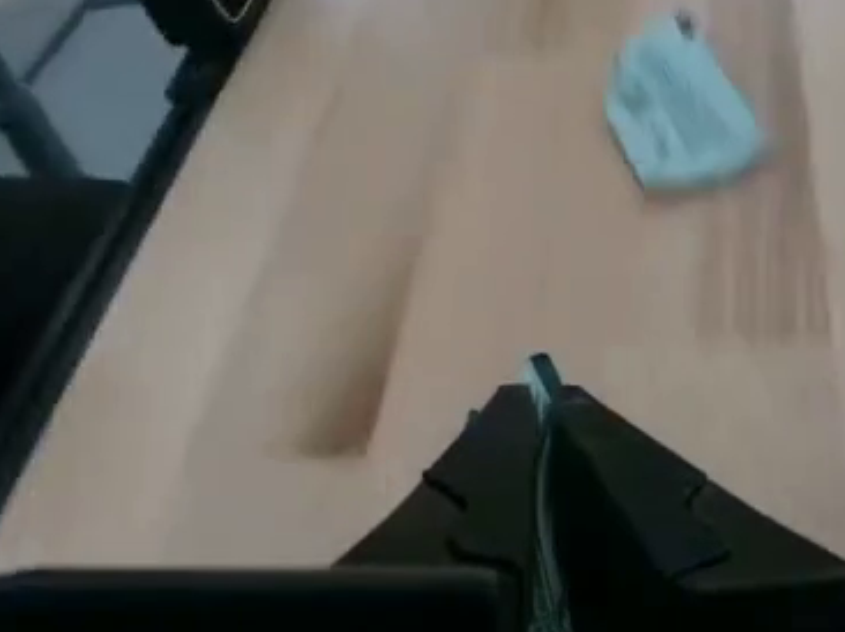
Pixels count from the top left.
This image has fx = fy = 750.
Query: open gripper how much for the loose packet seen at (679,109)?
Result: 0.035 m
